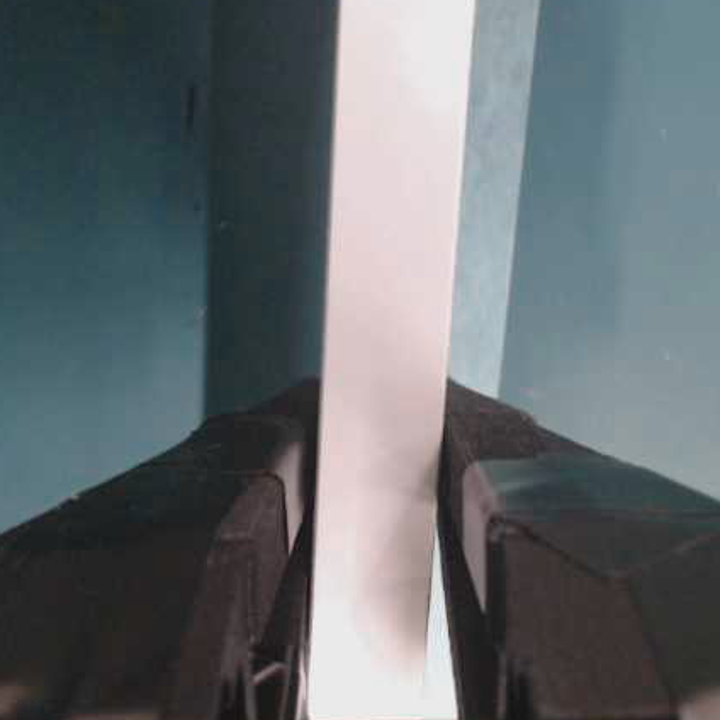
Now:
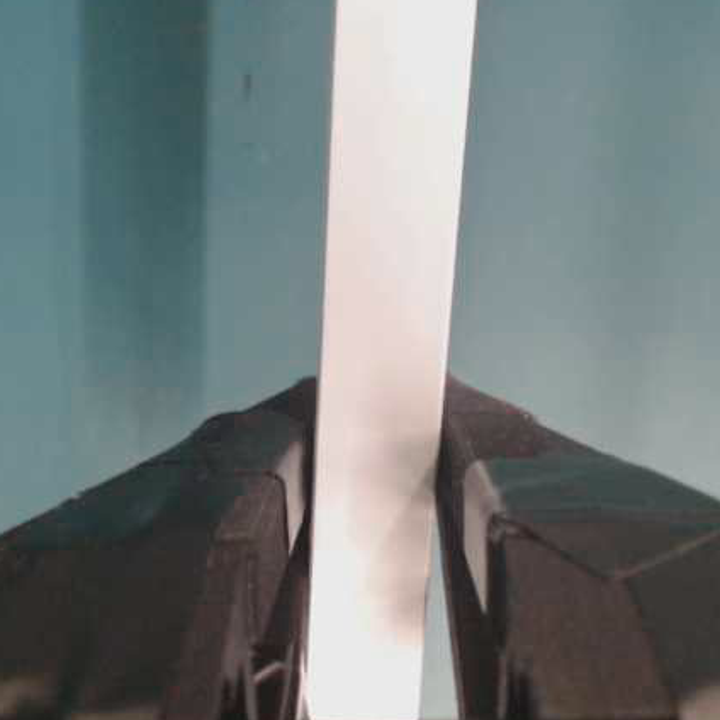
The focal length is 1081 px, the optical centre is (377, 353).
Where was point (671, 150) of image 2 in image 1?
out of view
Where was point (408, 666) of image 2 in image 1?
moved
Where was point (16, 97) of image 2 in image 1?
out of view
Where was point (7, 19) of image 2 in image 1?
out of view
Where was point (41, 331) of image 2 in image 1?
out of view
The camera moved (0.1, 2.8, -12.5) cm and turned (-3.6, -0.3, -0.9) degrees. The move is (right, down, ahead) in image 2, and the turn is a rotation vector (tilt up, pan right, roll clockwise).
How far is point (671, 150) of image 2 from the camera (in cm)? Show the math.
Same point in image 1: out of view, so can't triangulate
Depth by eye ~ 30.8 cm
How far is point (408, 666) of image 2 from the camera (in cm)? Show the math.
Same point in image 1: it moved, so can't triangulate
Depth by eye ~ 14.2 cm
